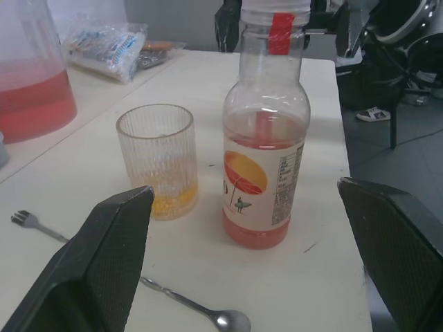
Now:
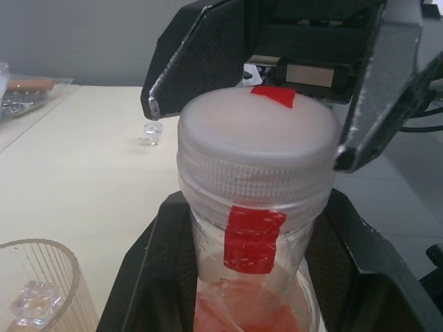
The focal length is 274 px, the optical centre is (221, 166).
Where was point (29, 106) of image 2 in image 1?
[154, 61]
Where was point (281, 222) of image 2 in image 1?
[292, 19]
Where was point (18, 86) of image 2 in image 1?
[148, 46]
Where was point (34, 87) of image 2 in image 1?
[159, 48]
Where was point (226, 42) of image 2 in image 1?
out of view
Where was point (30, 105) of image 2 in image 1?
[155, 60]
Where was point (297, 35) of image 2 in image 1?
out of view
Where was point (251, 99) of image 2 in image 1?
out of view
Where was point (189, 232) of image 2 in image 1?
[257, 43]
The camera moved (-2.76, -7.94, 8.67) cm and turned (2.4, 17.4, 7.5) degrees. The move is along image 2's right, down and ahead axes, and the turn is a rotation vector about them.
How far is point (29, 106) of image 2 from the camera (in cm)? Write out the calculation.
Match in image 1: (154, 61)
Lens distortion: small
Corrected for the turn = (154, 61) rotated by (-2.4, -17.4, -7.5) degrees = (43, 77)
Disparity in y = 77 − 106 = -29 px
Pixels from centre = 77 − 166 = -89 px
Depth = (focal length × move down − pixels from centre × move ahead) / disparity = (274 × (-7.94) − (-89) × 8.67) / (-29) = (-2175.56 − (-771.63)) / (-29) = -1403.93 / (-29) = 48.4 cm
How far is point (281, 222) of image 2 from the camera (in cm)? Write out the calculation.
Match in image 1: (292, 19)
Lens distortion: small
Corrected for the turn = (292, 19) rotated by (-2.4, -17.4, -7.5) degrees = (189, 34)
Disparity in y = 34 − 222 = -188 px
Pixels from centre = 34 − 166 = -132 px
Depth = (focal length × move down − pixels from centre × move ahead) / disparity = (274 × (-7.94) − (-132) × 8.67) / (-188) = (-2175.56 − (-1144.44)) / (-188) = -1031.12 / (-188) = 5.5 cm
